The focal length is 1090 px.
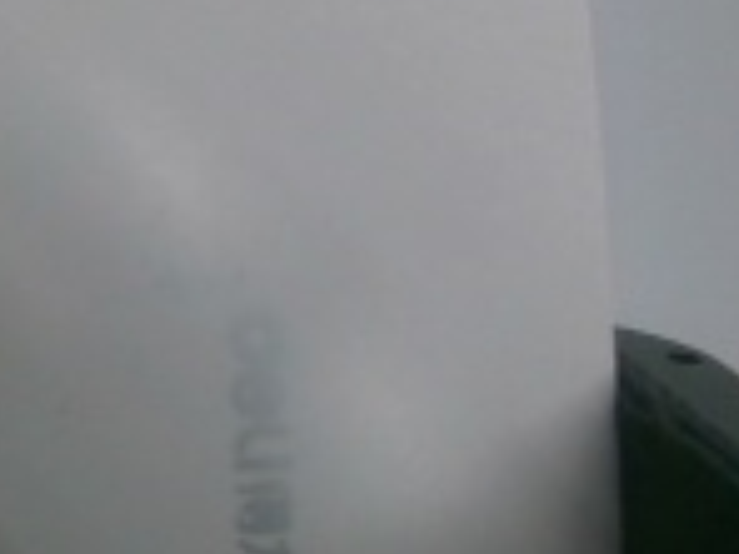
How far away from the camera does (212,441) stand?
83 mm

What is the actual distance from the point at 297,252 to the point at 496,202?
17 mm

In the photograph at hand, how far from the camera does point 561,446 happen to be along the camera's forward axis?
91 millimetres

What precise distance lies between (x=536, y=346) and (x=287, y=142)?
1.02 inches

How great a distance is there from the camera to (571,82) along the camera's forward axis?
0.316 ft

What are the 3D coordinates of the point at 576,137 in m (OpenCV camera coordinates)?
(0.016, -0.011, 0.096)

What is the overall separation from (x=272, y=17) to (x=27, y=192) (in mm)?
25

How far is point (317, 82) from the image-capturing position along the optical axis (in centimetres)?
9.1

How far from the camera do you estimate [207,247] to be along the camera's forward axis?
0.281 feet

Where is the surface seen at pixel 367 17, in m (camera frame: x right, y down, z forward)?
(-0.001, -0.021, 0.093)

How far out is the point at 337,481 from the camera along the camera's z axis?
85mm

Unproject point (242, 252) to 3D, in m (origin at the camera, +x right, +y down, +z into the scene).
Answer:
(-0.010, -0.002, 0.086)

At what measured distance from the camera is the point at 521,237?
93mm

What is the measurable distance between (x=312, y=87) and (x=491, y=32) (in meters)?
0.02

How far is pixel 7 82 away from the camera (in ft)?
0.28

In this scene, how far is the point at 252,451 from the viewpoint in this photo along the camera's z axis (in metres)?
0.08

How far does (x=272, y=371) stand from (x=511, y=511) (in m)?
0.02
